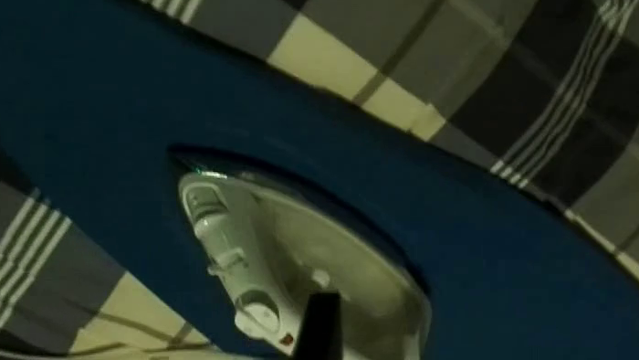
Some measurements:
Query: i need the depth for the round white dial seen at (258, 316)
Result: approx. 18.0 inches
Query: how far is the point at (361, 295) from the point at (238, 290) in real life
Result: approx. 4.8 inches
Query: I want to know how far the point at (549, 44) is from the camera.
Result: approx. 20.8 inches
Query: What's the depth to the point at (543, 142)?
Result: approx. 22.0 inches
Query: How much farther into the scene does the point at (224, 308) lie than the point at (238, 290)?
Result: approx. 6.1 inches
Query: what is distance of the point at (187, 340) to the camera
Result: approx. 26.0 inches
Query: What is the depth value of the point at (361, 295)?
Result: approx. 21.6 inches
